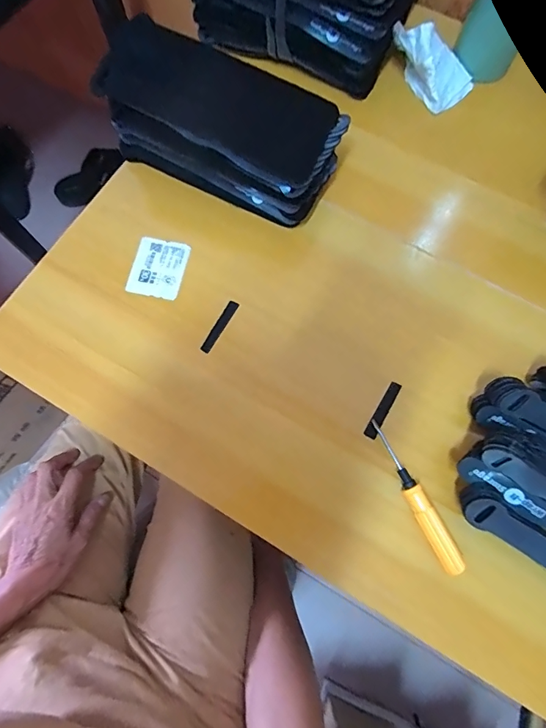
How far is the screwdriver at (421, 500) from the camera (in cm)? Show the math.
Opposite edges: (372, 422), (460, 574)
Real size across the view: about 14.0 cm
Size in pixels = sqrt((460 - 372)^2 + (574 - 422)^2) = 176 px
Focal length: about 410 px
Depth = focal length * real size / size in pixels = 410 * 14.0 / 176 = 32.6 cm
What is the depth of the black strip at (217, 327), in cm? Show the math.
Opposite edges: (235, 302), (203, 352)
Real size across the view: about 5.4 cm
Size in pixels = sqrt((235 - 203)^2 + (352 - 302)^2) = 59 px
Depth = focal length * real size / size in pixels = 410 * 5.4 / 59 = 37.5 cm
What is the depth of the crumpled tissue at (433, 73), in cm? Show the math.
Opposite edges: (396, 23), (454, 106)
Real size across the view: about 10.4 cm
Size in pixels = sqrt((454 - 396)^2 + (106 - 23)^2) = 101 px
Depth = focal length * real size / size in pixels = 410 * 10.4 / 101 = 42.2 cm
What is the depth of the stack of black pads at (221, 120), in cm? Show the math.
Opposite edges: (96, 69), (331, 176)
Real size across the view: about 23.7 cm
Size in pixels = sqrt((331 - 96)^2 + (176 - 69)^2) = 258 px
Depth = focal length * real size / size in pixels = 410 * 23.7 / 258 = 37.7 cm
